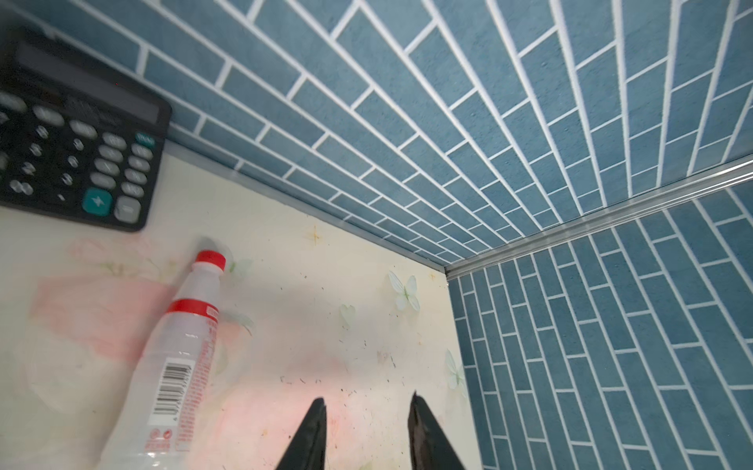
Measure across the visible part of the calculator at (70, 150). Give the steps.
Actual size ≈ 15.1 cm
Endpoints: (56, 217), (91, 57)
Size in the image = √((91 - 56)² + (217 - 57)²) = 164 px
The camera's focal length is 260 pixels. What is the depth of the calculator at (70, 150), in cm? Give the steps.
Depth = focal length · actual size / size in the image = 260 · 15.1 / 164 = 23.9 cm
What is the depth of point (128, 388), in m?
0.24
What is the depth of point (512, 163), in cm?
43.1
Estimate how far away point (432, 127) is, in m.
0.36
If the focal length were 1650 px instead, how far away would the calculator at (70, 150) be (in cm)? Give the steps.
Depth = focal length · actual size / size in the image = 1650 · 15.1 / 164 = 151.9 cm
